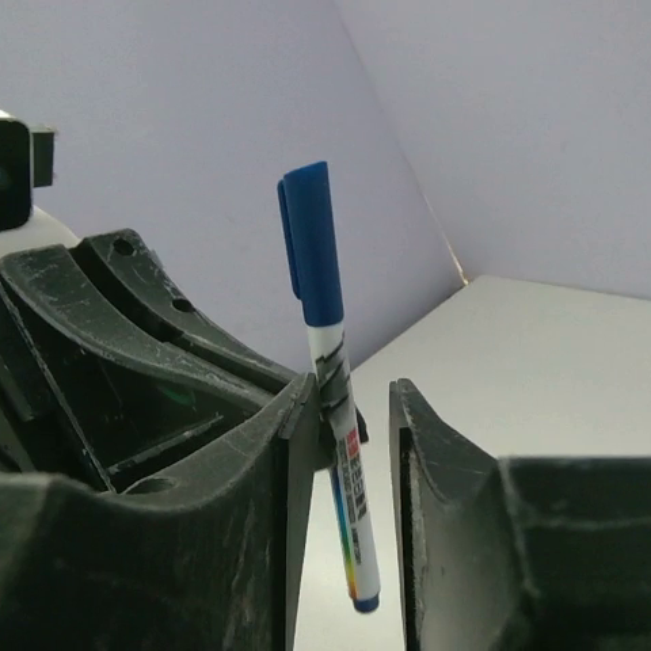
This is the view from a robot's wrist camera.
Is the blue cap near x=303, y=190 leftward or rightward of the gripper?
left
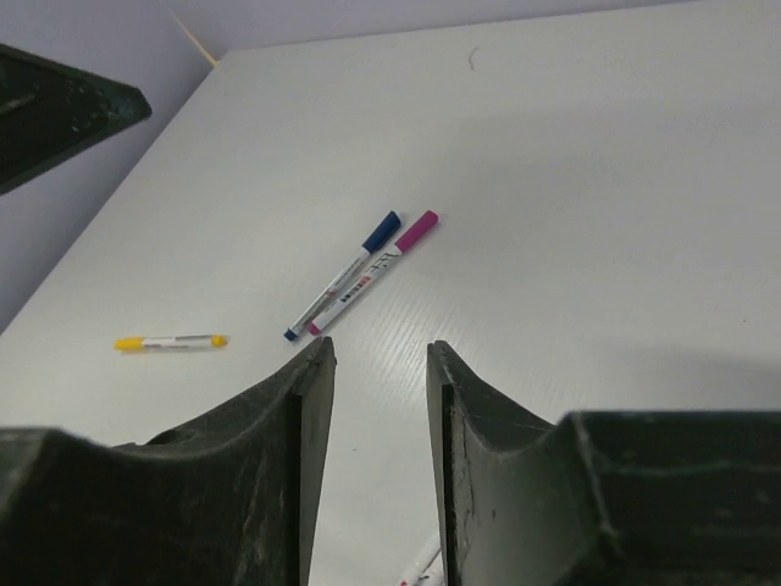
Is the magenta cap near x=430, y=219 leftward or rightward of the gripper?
right
